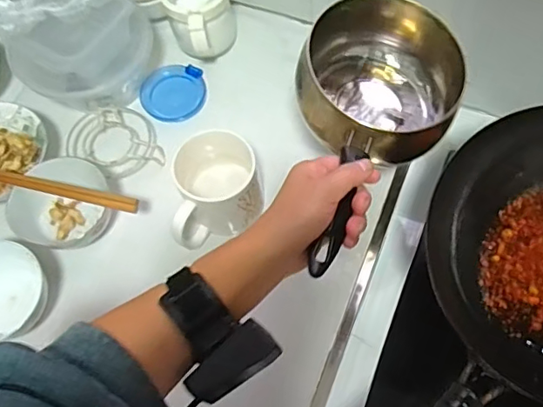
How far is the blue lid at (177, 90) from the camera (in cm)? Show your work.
Opposite edges: (139, 93), (207, 93)
Actual size ≈ 8.9 cm
Apparent size = 207 - 139 = 68 px
Focal length ≈ 530 px
Distance from the camera = focal length × actual size / apparent size = 530 × 8.9 / 68 = 69.4 cm
